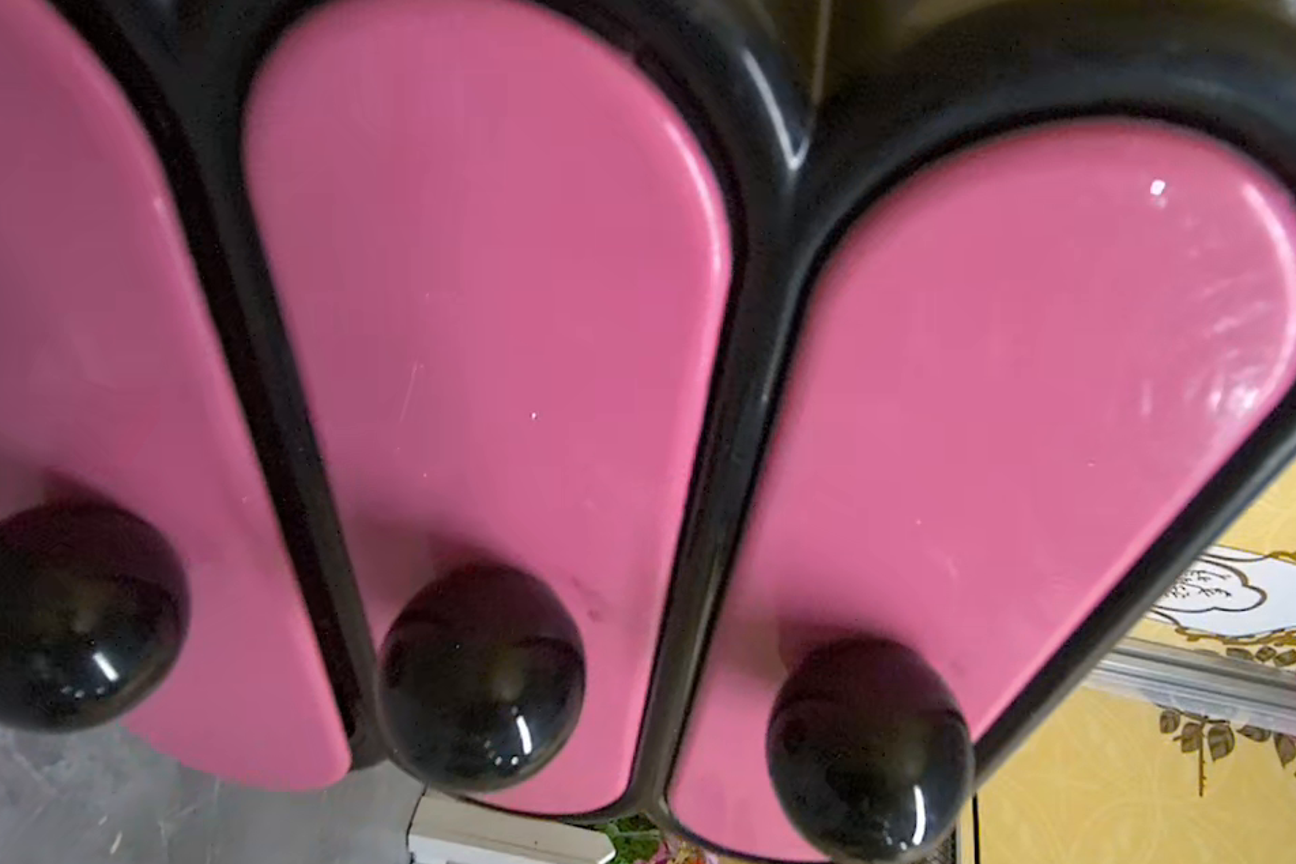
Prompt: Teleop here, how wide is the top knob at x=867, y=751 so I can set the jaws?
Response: ~29 mm

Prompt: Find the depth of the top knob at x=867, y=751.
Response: ~126 mm

